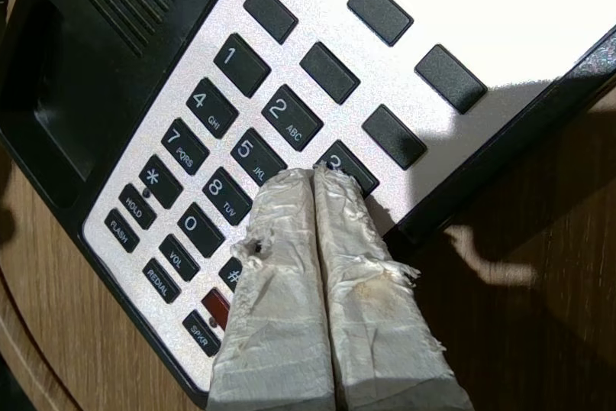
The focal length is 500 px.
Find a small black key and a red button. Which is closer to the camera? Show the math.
Small black key: pixel (386, 130), depth ≈ 12.6 cm
Red button: pixel (214, 302), depth ≈ 16.6 cm
Comparison: 12.6 < 16.6
Closer to the camera: small black key
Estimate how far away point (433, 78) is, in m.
0.118
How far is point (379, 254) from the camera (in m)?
0.093
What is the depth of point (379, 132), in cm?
12.7
